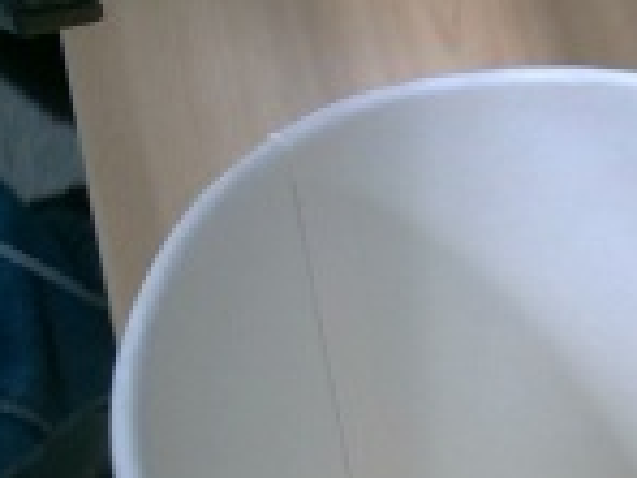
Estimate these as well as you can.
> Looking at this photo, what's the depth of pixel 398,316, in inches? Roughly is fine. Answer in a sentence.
The z-distance from the camera to pixel 398,316 is 4 inches.
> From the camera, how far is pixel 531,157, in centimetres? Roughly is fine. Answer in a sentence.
The distance from the camera to pixel 531,157 is 10 centimetres.
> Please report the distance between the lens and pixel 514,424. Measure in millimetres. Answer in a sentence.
Seen from the camera, pixel 514,424 lies at a depth of 124 millimetres.
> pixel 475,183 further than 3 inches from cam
yep
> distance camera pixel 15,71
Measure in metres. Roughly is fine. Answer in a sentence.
Relative to the camera, pixel 15,71 sits at a depth of 0.52 metres.
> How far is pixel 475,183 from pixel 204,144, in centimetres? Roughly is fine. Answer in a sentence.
From pixel 475,183 to pixel 204,144 it is 21 centimetres.
